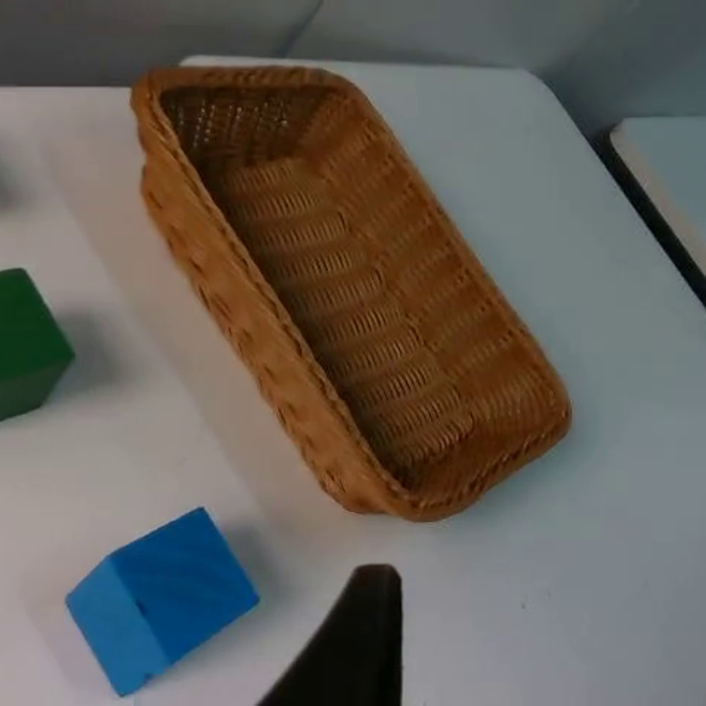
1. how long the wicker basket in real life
11.6 inches
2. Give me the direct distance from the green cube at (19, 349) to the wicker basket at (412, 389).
10.2 inches
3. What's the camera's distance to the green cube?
15.3 inches
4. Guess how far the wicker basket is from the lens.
23.3 inches
